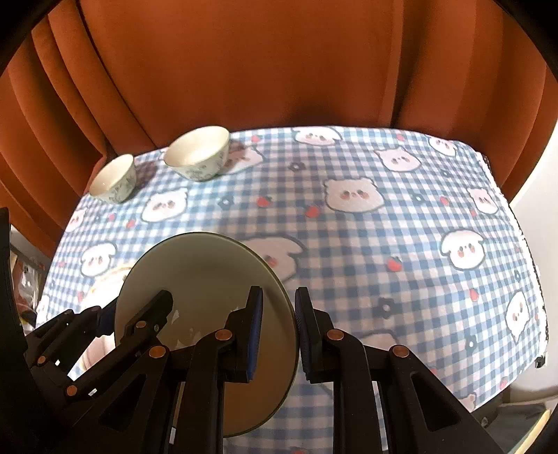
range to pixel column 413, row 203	0.32 m
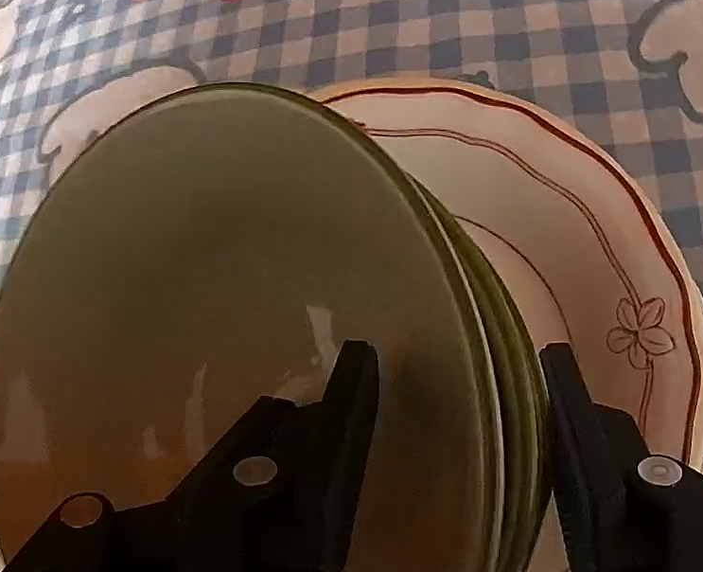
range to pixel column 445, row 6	0.24 m
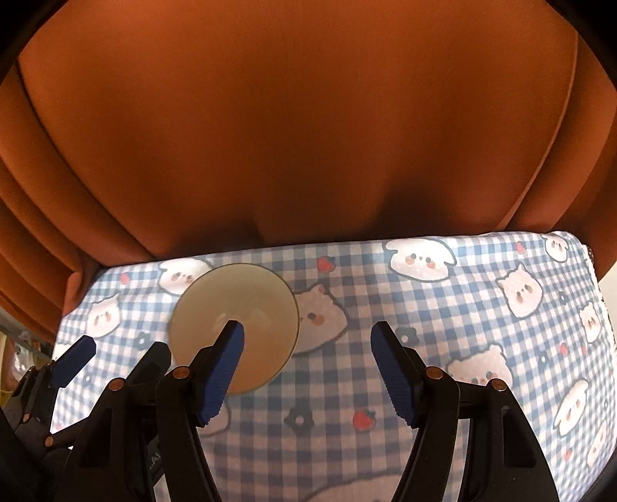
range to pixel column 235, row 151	0.20 m
